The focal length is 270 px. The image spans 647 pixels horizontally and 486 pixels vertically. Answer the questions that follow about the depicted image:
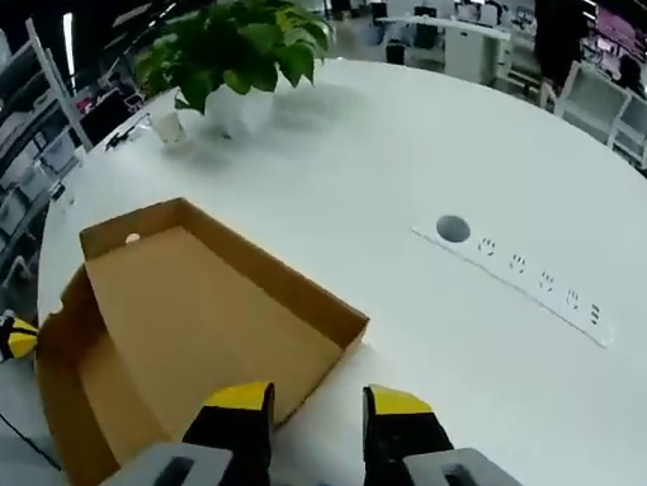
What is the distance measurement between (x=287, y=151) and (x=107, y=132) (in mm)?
2421

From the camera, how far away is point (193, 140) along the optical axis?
0.568 metres

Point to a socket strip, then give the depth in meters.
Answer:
(520,270), 0.236 meters

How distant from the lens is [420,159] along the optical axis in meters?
0.373

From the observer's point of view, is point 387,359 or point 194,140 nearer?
point 387,359

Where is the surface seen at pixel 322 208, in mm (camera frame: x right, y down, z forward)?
(-1, -43, 336)

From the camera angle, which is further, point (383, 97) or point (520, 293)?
point (383, 97)

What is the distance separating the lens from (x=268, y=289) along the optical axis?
0.252 metres

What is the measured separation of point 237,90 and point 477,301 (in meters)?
0.437

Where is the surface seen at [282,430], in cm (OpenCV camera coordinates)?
(-3.4, 15.7, 18.3)

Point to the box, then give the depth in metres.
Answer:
(203, 315), 0.211 metres

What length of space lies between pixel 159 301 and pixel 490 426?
315 mm

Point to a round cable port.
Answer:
(453, 229)

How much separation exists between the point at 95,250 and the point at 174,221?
4.65 inches

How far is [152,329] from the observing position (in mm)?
182

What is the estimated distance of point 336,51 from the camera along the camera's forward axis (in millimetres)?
3696

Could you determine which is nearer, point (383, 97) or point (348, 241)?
point (348, 241)

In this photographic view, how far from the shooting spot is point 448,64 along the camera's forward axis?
2.103 m

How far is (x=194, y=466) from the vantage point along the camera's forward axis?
41mm

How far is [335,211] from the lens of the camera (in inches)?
12.98
